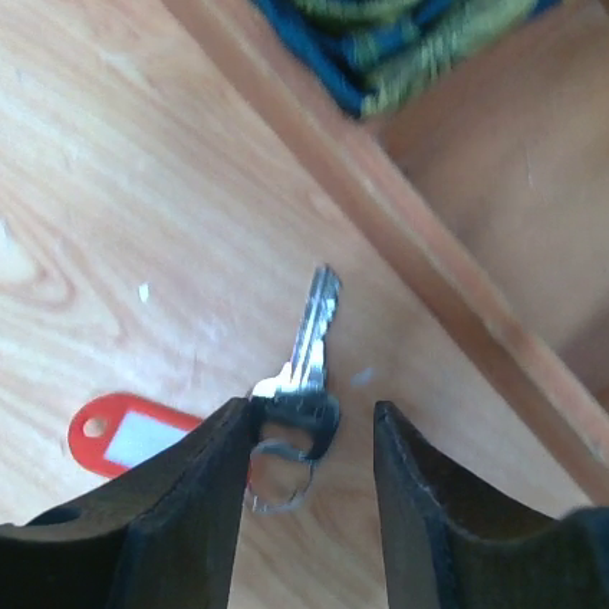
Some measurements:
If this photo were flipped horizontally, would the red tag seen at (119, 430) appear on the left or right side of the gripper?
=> right
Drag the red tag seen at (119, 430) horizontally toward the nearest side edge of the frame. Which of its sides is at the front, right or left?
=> left
